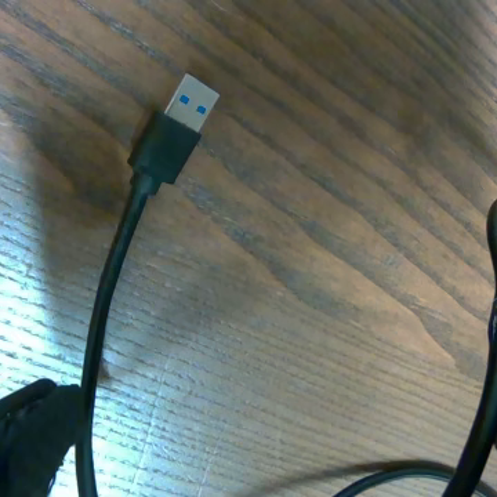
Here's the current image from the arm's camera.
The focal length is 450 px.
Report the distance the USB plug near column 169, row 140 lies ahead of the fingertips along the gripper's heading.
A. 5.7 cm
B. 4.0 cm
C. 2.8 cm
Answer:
A. 5.7 cm
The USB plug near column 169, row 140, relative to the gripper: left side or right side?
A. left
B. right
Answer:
A. left
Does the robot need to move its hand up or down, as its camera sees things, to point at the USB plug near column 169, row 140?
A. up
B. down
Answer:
A. up
